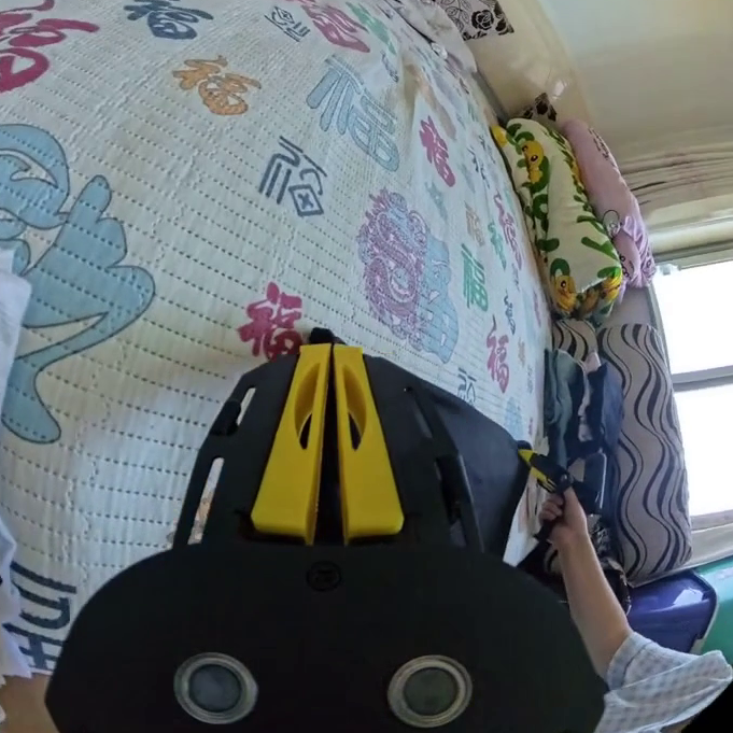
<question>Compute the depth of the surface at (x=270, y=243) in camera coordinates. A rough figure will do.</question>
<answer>190 mm</answer>
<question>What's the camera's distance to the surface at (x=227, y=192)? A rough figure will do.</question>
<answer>165 mm</answer>
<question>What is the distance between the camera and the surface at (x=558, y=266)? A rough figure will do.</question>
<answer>1056 mm</answer>
